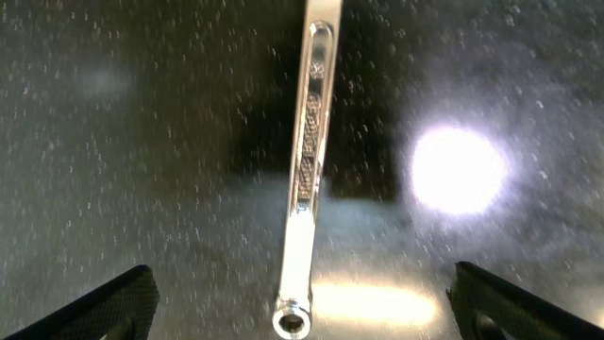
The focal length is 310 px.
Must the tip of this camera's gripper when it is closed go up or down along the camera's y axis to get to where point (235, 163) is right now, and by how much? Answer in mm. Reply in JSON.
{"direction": "up", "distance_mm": 39}

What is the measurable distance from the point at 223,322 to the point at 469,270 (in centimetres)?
13.7

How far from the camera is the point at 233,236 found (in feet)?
0.500

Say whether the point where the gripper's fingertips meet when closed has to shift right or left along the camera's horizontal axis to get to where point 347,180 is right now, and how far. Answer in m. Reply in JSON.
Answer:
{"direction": "right", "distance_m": 0.023}

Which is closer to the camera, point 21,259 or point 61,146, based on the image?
point 61,146

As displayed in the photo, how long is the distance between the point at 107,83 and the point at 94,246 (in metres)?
0.089

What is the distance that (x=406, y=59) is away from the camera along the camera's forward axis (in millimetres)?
118

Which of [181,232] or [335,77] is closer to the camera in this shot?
[335,77]

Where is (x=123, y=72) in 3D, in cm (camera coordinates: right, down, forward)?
(-7.6, -4.3, 13.4)

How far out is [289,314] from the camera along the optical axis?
6.22 inches

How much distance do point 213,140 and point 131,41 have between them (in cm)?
5.4

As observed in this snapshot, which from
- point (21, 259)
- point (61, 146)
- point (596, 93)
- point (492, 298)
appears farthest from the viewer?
point (21, 259)

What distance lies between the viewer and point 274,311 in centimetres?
16.5

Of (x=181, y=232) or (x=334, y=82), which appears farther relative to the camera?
(x=181, y=232)

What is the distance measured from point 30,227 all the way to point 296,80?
167 millimetres

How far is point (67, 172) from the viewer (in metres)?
0.153

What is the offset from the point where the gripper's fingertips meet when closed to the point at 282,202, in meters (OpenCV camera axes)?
(-0.006, -0.021, 0.047)

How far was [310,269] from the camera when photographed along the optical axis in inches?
5.97

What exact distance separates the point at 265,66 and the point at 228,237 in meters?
0.084

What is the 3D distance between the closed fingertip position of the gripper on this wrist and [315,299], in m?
0.069

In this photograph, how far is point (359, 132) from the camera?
0.423 ft

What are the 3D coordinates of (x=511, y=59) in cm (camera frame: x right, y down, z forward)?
(8.1, -4.1, 11.3)

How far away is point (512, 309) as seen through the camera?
6.6cm

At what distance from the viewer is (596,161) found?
4.75 inches

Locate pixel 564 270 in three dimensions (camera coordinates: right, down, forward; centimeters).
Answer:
(12.1, 4.5, 13.6)

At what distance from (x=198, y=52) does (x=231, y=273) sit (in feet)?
0.355

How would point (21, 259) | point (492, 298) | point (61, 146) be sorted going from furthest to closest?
point (21, 259) → point (61, 146) → point (492, 298)
